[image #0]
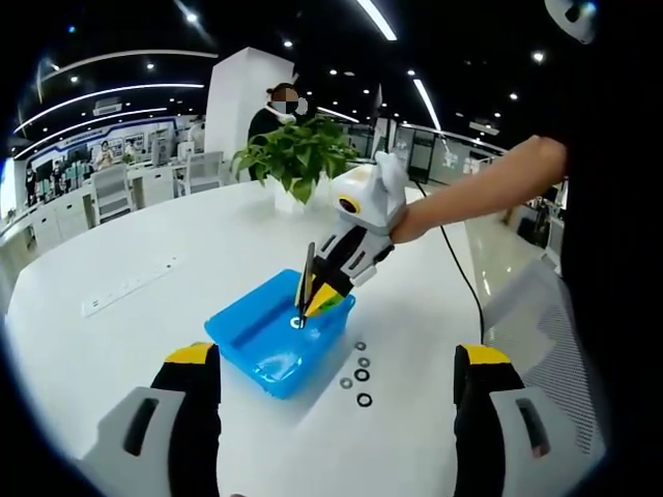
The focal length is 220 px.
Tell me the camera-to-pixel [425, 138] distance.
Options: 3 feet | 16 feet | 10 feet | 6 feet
16 feet
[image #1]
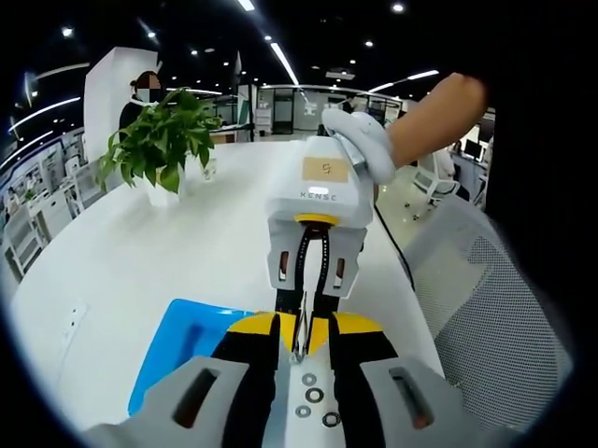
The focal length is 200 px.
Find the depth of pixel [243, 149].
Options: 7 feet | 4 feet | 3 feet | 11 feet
4 feet
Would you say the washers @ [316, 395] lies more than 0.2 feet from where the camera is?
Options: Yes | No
Yes
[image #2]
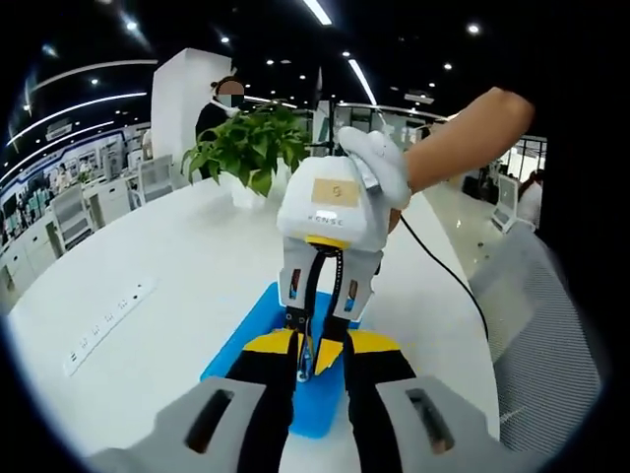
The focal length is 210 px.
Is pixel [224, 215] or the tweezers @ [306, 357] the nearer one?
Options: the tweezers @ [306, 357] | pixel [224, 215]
the tweezers @ [306, 357]
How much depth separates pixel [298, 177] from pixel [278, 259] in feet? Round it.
1 foot
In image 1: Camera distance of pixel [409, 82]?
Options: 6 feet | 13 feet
13 feet
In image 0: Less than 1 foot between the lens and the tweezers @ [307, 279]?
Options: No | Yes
Yes
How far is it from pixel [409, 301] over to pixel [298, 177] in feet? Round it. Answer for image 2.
1 foot
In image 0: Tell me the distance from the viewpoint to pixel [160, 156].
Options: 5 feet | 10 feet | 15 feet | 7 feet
7 feet
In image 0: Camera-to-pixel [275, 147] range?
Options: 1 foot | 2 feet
2 feet
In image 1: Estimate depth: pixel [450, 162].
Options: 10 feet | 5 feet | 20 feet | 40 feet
5 feet
